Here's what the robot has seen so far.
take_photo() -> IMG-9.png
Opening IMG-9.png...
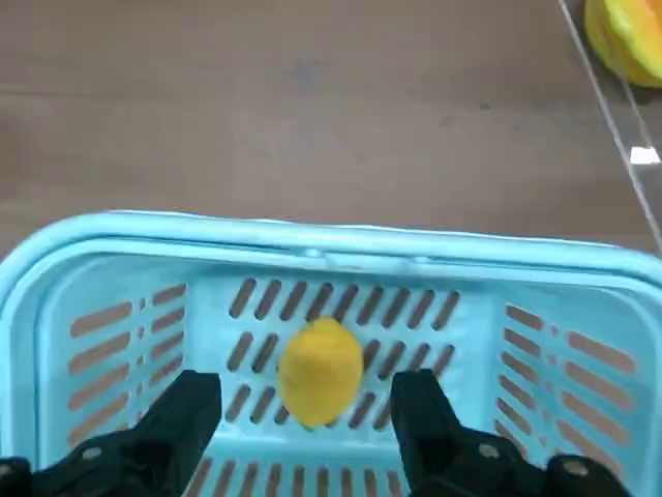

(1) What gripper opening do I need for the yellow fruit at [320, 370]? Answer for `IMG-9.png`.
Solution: 7.5 cm.
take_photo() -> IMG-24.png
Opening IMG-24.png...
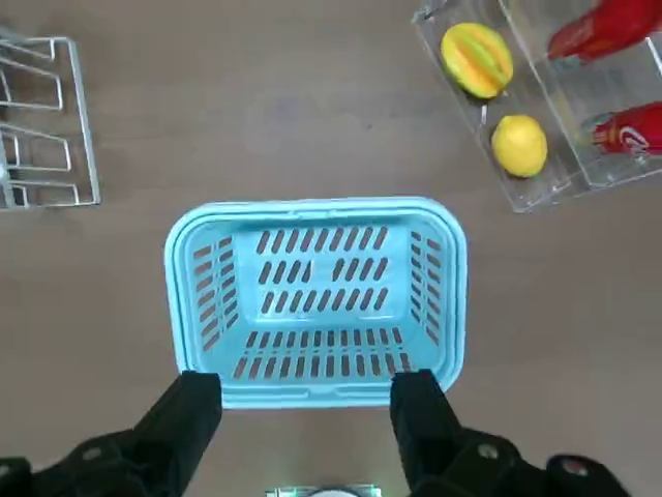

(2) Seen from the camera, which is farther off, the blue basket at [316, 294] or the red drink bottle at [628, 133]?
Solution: The blue basket.
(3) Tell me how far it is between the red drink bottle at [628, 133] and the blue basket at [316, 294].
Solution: 43.2 cm.
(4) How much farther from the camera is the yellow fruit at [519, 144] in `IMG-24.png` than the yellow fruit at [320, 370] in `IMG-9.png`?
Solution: 21.9 cm.
